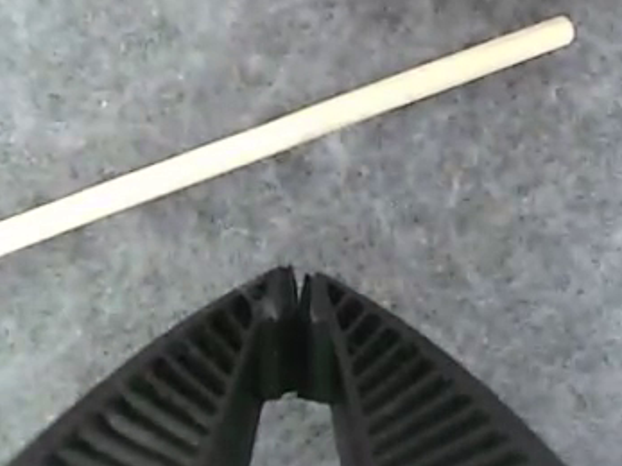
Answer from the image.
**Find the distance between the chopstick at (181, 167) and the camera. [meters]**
Looks like 0.147 m.

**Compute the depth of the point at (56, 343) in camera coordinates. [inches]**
Looks like 5.8 in.

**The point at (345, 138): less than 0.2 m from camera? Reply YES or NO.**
YES

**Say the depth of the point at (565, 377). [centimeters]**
About 15.1 cm.

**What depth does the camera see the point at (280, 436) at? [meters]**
It's 0.147 m away.

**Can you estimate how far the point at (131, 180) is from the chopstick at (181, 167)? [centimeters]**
About 0.9 cm apart.

